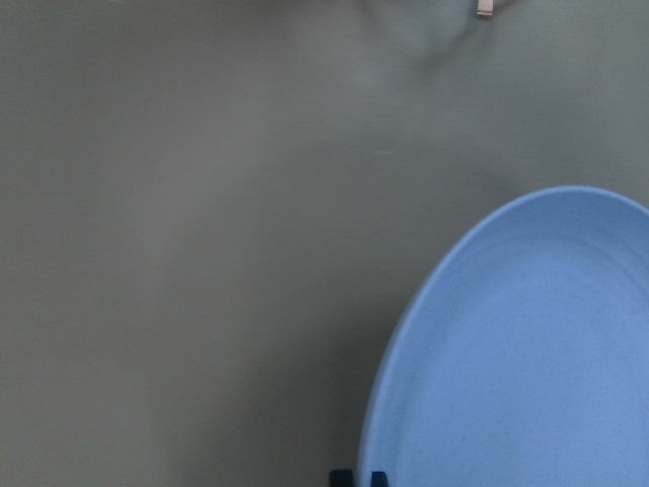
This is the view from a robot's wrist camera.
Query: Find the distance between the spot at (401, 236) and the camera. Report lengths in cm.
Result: 24.0
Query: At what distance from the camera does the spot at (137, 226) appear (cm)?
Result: 19.7
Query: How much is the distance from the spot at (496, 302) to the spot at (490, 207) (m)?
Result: 0.077
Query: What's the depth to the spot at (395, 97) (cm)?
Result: 24.5
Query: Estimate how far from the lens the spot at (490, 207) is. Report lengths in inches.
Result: 10.3
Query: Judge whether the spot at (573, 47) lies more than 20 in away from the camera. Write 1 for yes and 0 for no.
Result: 0
